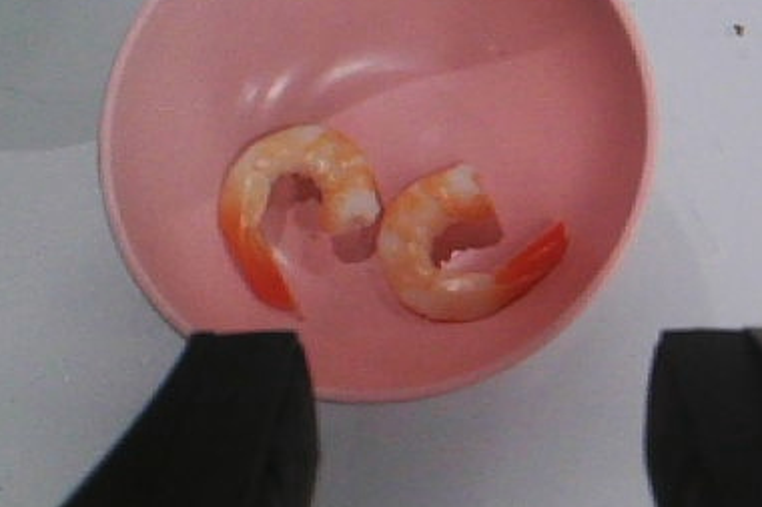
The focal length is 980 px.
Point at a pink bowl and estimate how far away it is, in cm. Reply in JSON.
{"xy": [412, 13], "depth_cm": 28.4}
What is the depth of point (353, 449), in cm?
26.6
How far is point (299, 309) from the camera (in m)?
0.262
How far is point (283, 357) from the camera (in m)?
0.101
